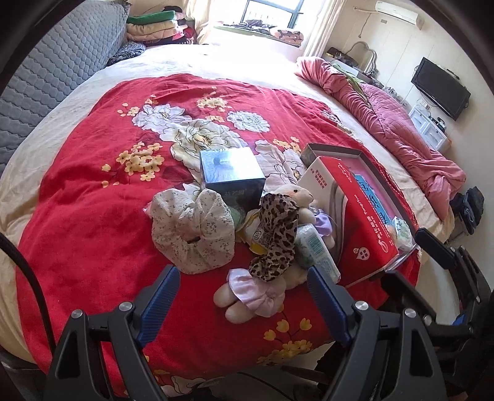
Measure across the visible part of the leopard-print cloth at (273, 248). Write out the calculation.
True size ≈ 8.6 cm
Endpoints: (268, 281), (283, 194)
Size in the image = √((283 − 268)² + (281 − 194)²) = 88 px
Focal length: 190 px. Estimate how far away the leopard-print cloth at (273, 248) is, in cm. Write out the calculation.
Depth = focal length × true size ÷ size in the image = 190 × 8.6 ÷ 88 = 18.6 cm
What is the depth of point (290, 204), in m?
0.181
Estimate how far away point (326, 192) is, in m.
0.240
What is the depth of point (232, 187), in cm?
22.5
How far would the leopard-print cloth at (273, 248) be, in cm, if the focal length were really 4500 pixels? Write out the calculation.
Depth = focal length × true size ÷ size in the image = 4500 × 8.6 ÷ 88 = 439.8 cm
